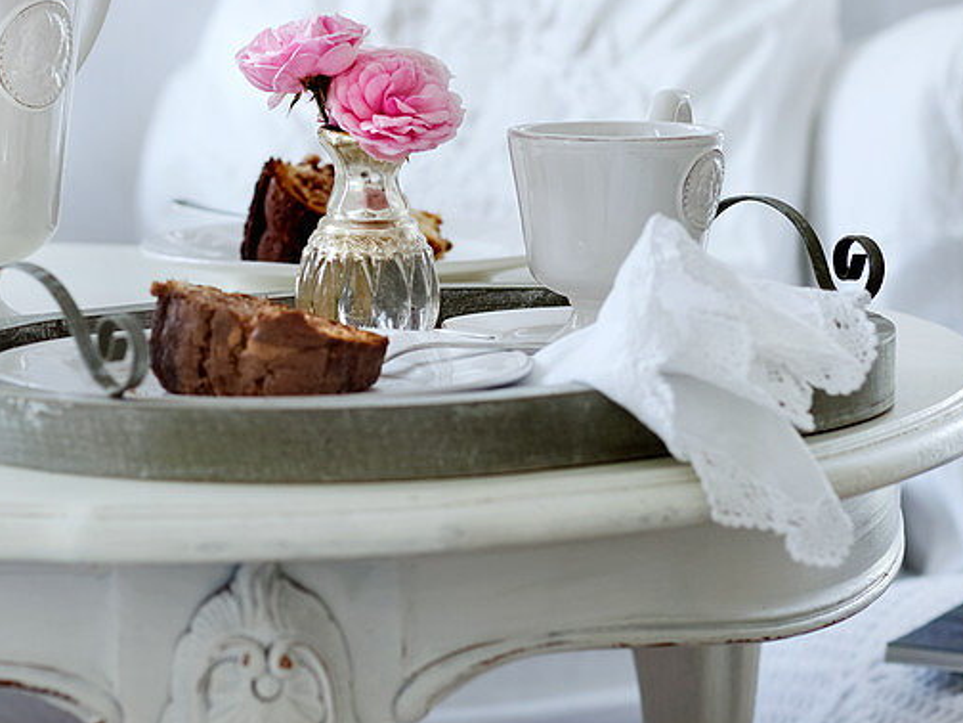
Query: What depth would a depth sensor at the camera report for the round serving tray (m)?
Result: 1.40 m
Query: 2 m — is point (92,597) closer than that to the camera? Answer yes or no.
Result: yes
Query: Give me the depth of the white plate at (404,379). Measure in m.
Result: 1.52 m
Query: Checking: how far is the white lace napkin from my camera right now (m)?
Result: 1.42 m
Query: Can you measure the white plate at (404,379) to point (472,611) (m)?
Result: 0.13 m
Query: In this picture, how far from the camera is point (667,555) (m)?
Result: 1.46 m
